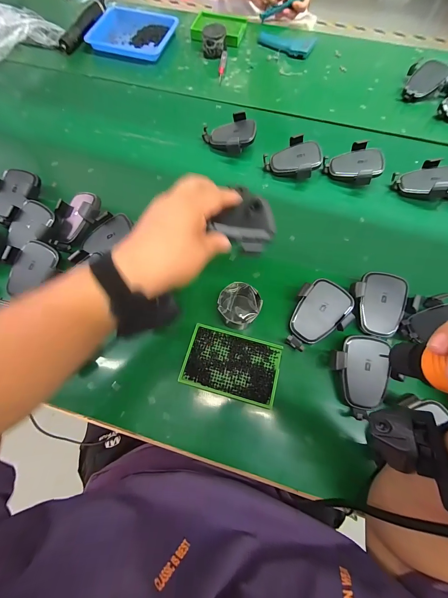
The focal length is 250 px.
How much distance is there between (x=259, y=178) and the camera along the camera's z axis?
0.550 metres

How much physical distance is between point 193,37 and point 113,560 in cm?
108.1

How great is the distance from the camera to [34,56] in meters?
0.749

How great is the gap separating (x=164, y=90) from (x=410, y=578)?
3.082ft

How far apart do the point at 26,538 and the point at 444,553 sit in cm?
33.7

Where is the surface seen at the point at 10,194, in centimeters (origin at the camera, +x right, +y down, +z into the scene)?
(-41.1, -20.1, 48.8)

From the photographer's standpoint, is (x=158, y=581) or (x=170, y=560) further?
(x=170, y=560)

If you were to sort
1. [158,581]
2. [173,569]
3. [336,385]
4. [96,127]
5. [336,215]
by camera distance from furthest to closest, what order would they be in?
[96,127]
[336,215]
[336,385]
[173,569]
[158,581]

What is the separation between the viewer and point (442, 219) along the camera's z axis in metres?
0.489

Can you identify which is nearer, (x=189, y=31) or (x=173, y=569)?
(x=173, y=569)

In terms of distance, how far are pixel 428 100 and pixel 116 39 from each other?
2.790 ft

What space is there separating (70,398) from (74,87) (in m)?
0.761

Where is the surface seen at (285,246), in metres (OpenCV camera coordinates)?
(0.119, -0.101, 0.488)

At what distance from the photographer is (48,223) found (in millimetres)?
449

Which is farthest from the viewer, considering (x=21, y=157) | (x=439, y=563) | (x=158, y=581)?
(x=21, y=157)

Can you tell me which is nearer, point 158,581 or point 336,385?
point 158,581

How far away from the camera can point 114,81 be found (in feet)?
2.178

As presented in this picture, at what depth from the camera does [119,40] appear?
71.8cm

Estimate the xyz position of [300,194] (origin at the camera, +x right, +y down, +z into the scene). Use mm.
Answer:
(163, -223, 540)

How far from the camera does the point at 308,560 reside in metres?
0.238

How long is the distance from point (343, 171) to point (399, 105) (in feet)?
0.956

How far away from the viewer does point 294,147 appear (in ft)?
1.787

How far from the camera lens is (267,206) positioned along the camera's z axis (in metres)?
0.334
